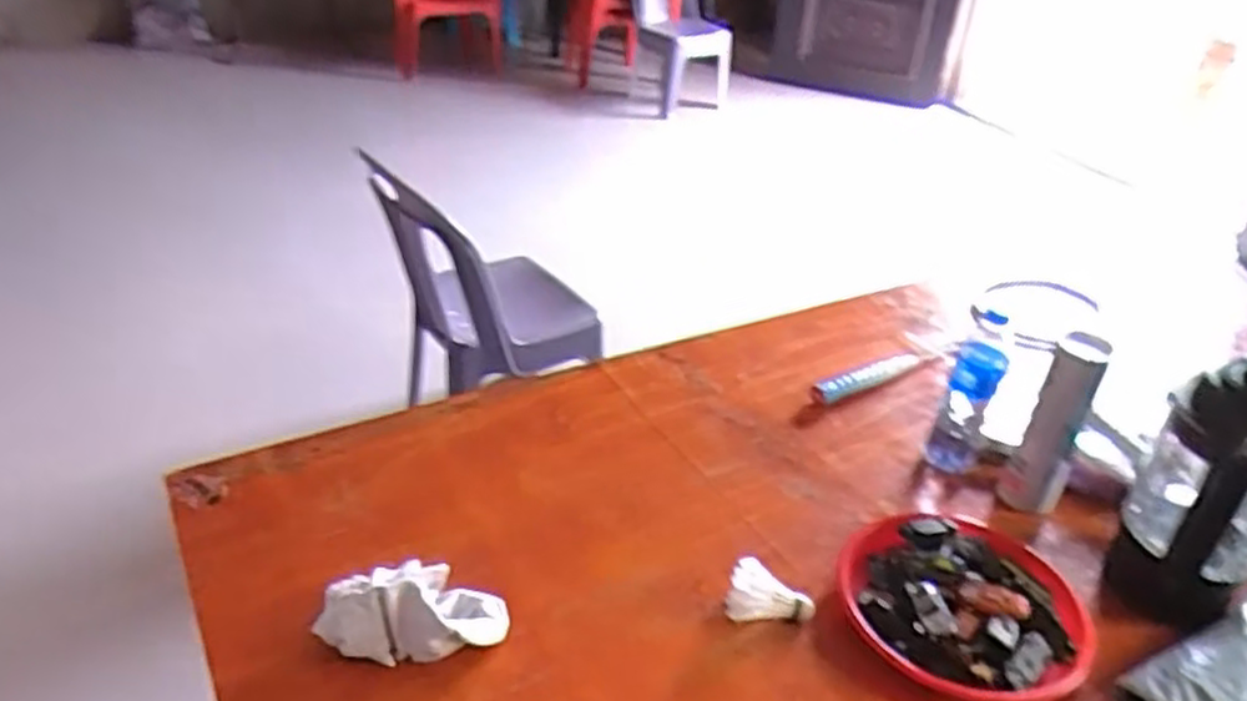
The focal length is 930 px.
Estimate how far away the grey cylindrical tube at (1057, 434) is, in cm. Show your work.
Edge pixels: (1094, 335), (1020, 511)
Actual span ≈ 22.4 cm
Apparent span = sqrt((1094 - 1020)^2 + (511 - 335)^2) = 191 px
Distance = focal length * actual span / apparent span = 930 * 22.4 / 191 = 109.1 cm
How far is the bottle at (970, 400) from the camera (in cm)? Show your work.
Edge pixels: (996, 311), (942, 472)
Actual span ≈ 21.4 cm
Apparent span = sqrt((996 - 942)^2 + (472 - 311)^2) = 170 px
Distance = focal length * actual span / apparent span = 930 * 21.4 / 170 = 117.1 cm
